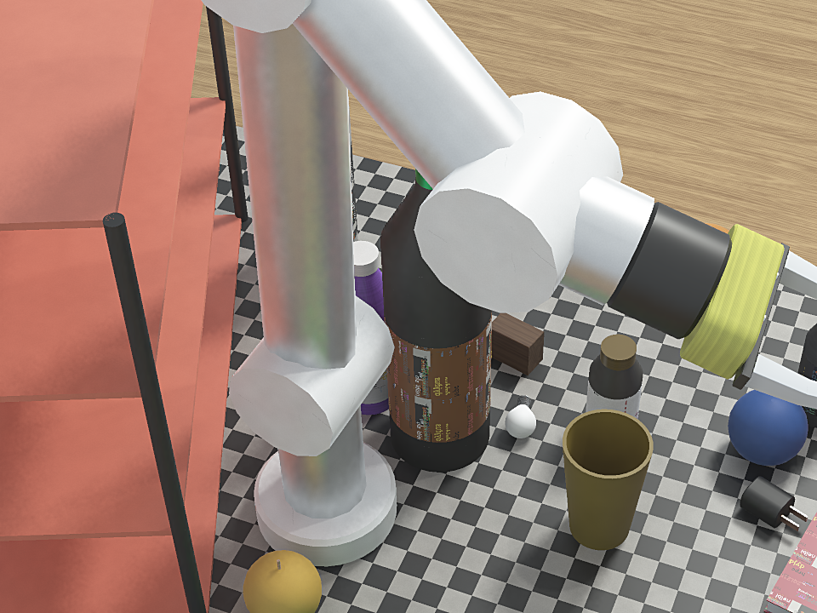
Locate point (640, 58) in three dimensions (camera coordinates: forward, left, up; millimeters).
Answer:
(3067, -462, 494)

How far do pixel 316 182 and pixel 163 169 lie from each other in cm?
20.0

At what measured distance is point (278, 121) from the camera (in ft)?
3.16

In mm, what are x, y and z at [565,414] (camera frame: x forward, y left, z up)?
(1374, -140, -96)

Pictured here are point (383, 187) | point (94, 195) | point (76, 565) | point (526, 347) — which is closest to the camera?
point (94, 195)

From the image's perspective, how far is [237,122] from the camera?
116.30 inches

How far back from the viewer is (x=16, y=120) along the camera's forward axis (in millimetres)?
962

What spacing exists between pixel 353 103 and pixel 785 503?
1855mm

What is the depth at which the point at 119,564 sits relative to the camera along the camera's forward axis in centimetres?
126.3

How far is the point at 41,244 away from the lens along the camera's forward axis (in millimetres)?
1100

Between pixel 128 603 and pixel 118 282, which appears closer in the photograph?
pixel 118 282

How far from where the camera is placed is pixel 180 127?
119.3cm

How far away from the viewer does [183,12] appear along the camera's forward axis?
130.4cm

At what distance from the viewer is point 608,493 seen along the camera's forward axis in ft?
3.94

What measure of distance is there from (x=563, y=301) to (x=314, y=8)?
0.65 meters

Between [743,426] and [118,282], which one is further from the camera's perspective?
[743,426]

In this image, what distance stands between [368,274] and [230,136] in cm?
29.1

